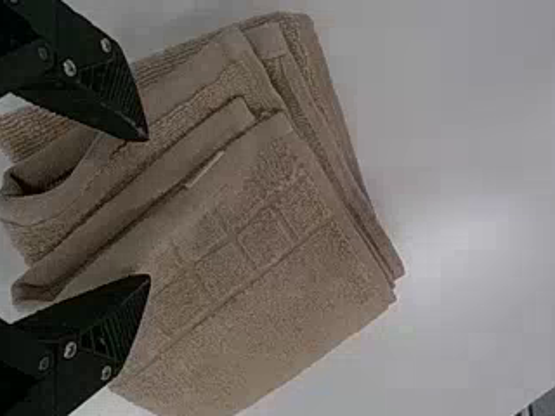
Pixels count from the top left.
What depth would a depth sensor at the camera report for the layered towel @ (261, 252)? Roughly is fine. 23 centimeters
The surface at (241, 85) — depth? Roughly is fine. 21 centimeters
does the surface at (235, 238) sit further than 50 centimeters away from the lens no
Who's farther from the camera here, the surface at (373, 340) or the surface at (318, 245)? the surface at (373, 340)
